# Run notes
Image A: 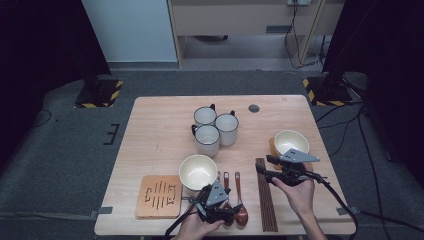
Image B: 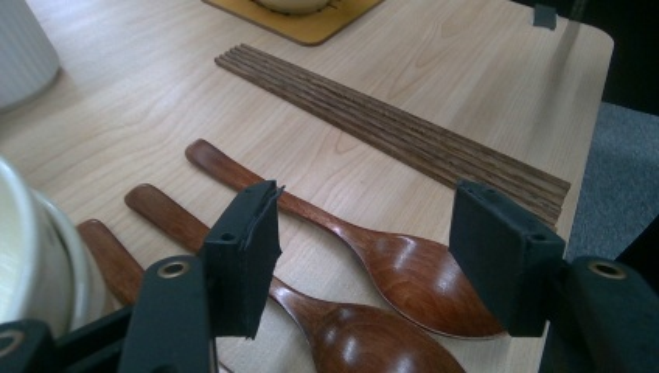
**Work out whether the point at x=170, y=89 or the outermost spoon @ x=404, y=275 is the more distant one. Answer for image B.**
point at x=170, y=89

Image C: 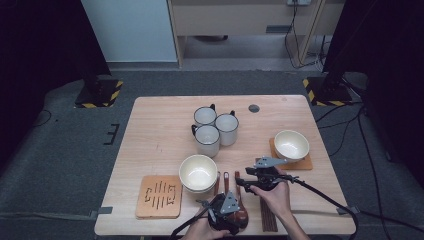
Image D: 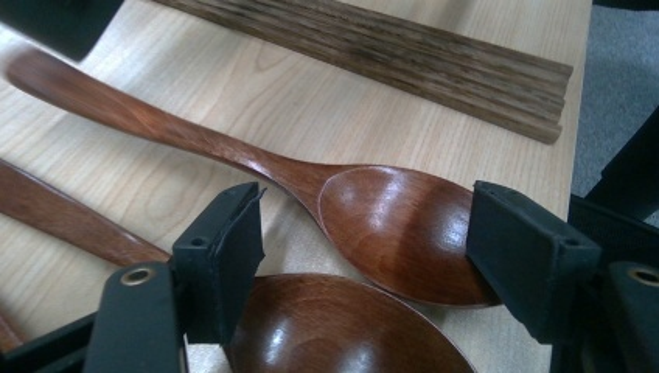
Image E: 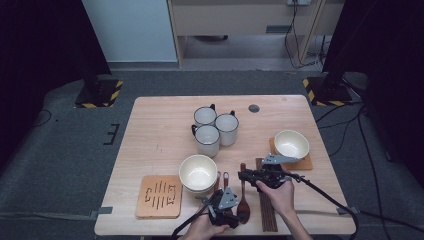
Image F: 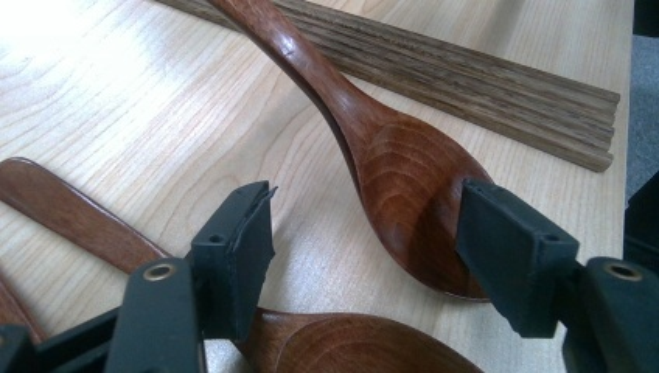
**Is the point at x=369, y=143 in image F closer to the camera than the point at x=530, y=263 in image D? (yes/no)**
no

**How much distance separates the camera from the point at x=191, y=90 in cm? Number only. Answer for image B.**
23.5

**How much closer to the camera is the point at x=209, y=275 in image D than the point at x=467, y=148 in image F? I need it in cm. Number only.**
6.9

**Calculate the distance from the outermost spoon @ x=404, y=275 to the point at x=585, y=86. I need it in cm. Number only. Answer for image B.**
23.8

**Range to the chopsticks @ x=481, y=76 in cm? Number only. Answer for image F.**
14.9

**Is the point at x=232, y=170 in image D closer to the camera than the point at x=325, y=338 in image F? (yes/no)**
no

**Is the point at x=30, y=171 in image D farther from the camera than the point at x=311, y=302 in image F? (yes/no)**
yes

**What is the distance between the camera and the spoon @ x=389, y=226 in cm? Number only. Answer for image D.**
9.3

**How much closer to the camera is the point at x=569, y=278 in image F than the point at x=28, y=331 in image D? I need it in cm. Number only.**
3.3

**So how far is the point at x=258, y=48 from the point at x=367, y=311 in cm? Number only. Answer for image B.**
22.2

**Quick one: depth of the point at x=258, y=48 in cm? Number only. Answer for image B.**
27.1

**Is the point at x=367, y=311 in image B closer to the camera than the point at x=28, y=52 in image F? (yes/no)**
yes

